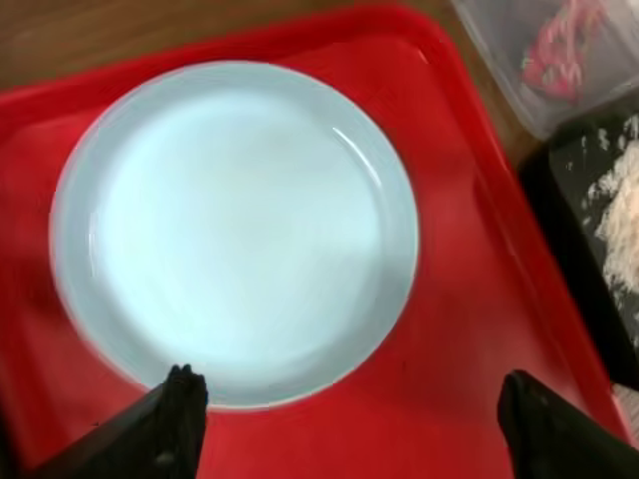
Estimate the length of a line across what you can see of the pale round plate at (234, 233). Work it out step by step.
Physical size ≈ 19.2 cm
Edge pixels: (62, 175), (409, 291)
Apparent size = sqrt((409 - 62)^2 + (291 - 175)^2) = 366 px
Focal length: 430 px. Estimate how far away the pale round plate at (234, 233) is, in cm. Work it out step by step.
Depth = focal length * physical size / apparent size = 430 * 19.2 / 366 = 22.6 cm
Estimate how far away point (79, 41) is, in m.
0.244
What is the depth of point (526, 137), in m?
0.300
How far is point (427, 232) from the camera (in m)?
0.271
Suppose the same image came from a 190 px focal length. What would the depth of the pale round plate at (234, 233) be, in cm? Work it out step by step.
Depth = focal length * physical size / apparent size = 190 * 19.2 / 366 = 10.0 cm
